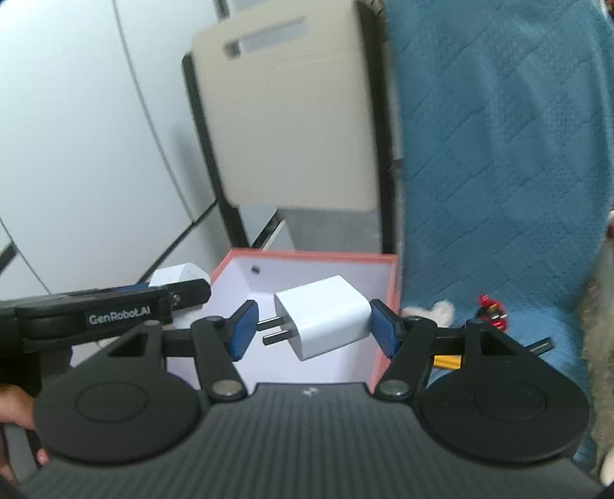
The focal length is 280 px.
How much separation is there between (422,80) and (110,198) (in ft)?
1.826

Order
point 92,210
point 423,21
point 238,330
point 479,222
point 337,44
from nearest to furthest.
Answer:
point 238,330 → point 423,21 → point 337,44 → point 479,222 → point 92,210

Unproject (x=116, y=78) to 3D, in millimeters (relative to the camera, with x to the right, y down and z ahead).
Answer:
(-385, -315, 402)

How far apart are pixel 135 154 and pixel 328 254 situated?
43.7cm

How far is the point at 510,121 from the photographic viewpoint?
0.275 metres

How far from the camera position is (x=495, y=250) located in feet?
1.217

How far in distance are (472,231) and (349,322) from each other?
0.332 m

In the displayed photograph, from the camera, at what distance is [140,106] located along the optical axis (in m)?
0.474

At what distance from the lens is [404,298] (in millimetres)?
471

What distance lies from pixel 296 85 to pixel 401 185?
210 mm

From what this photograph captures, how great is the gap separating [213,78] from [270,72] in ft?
0.387

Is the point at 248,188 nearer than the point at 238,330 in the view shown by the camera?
No

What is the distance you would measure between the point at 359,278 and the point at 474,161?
266 mm

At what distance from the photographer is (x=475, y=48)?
24.4cm

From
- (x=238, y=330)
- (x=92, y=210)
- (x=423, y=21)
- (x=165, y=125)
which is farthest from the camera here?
(x=165, y=125)

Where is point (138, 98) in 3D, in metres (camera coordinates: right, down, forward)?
(-0.358, -0.289, 0.465)

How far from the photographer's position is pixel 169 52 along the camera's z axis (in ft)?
1.650

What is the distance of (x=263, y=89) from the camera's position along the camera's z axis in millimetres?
398

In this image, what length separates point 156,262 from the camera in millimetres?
565

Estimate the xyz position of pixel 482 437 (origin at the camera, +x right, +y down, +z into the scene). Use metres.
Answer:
(0.032, 0.037, 0.036)

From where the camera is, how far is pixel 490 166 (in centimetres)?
31.7

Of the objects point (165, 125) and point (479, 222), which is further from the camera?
point (165, 125)

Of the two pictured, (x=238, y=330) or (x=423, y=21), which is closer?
(x=238, y=330)
